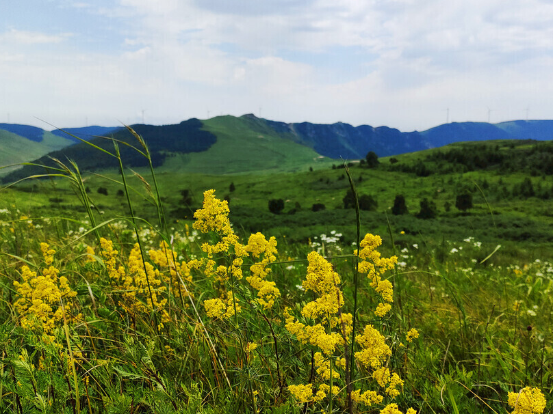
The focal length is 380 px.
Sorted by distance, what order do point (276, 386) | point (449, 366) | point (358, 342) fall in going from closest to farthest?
1. point (358, 342)
2. point (276, 386)
3. point (449, 366)

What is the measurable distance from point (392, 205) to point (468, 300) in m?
60.8

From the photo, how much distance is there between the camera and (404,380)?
272cm

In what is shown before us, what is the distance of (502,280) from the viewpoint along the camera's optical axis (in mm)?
7040

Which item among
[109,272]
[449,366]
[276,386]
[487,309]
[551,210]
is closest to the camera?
[276,386]

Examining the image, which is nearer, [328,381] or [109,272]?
[328,381]

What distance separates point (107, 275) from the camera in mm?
4177

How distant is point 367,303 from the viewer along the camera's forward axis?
14.3 ft

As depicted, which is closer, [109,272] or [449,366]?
[449,366]

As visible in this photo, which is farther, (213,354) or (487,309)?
(487,309)

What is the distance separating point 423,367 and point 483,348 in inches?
32.8

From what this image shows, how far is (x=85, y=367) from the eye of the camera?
2515 millimetres

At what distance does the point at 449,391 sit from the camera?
6.96ft

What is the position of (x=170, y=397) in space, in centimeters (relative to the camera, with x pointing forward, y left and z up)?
(203, 56, -101)

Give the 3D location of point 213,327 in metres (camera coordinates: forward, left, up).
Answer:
(3.11, 0.51, -0.98)

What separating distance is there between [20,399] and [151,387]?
30.2 inches

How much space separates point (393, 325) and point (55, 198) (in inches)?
265

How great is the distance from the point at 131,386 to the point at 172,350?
1.23 feet

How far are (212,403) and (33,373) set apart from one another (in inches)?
39.7

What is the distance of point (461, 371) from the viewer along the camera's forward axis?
117 inches

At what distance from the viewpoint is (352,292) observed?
4.28m

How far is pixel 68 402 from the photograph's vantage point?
2339mm

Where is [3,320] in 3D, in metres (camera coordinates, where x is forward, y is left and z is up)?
(3.48, 2.48, -1.03)
